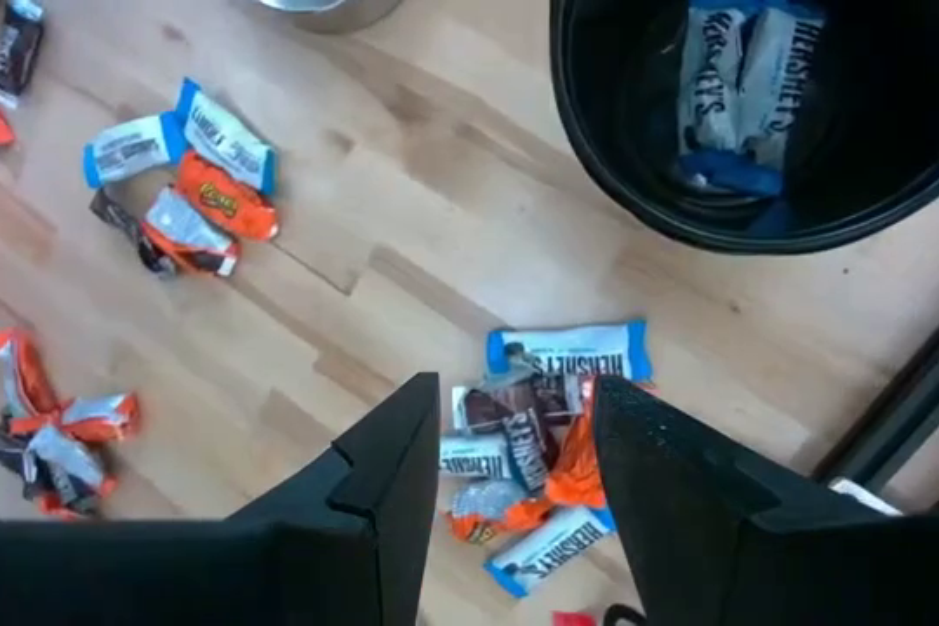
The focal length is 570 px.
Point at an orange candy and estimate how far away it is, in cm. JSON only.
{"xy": [226, 200], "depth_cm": 36.5}
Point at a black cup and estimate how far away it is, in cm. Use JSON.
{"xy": [922, 89], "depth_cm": 24.1}
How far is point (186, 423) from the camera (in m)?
0.419
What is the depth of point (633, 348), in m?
0.311
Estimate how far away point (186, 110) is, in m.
0.363
